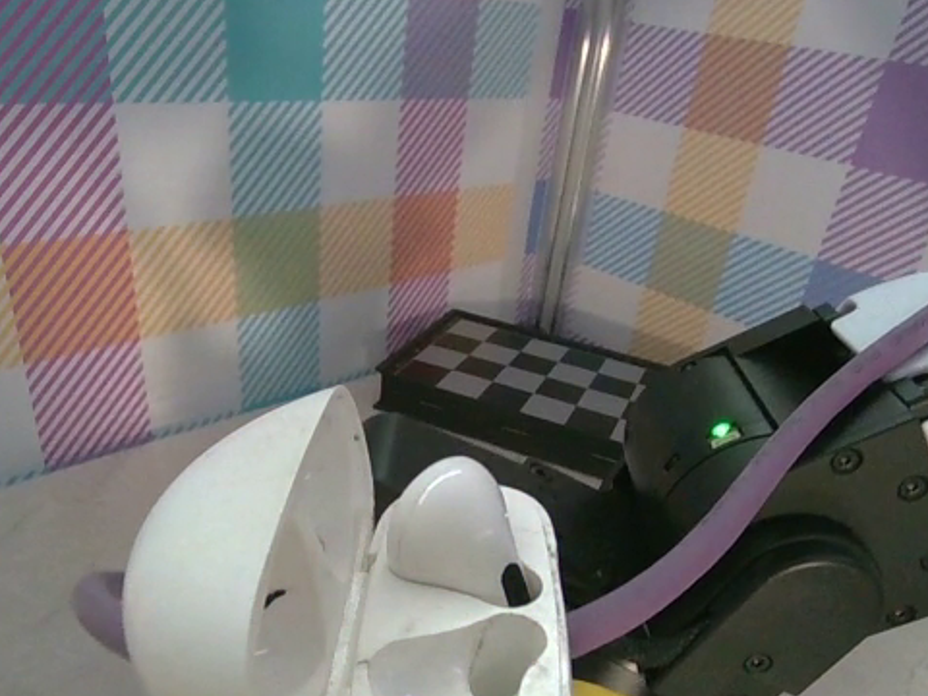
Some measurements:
The wider of the white earbud and the lid in real life is the lid.
versus the white earbud, the chessboard near (540, 395) in camera depth: farther
Which way the chessboard near (540, 395) moves to reach the charging case near (279, 644), left or right in the image: left.
toward the lid, the camera-relative depth direction for the chessboard near (540, 395): closer
For the white earbud to get to the charging case near (279, 644), it must be dragged across the image to the left.
The side of the image the white earbud must move toward to reach the lid is the left.
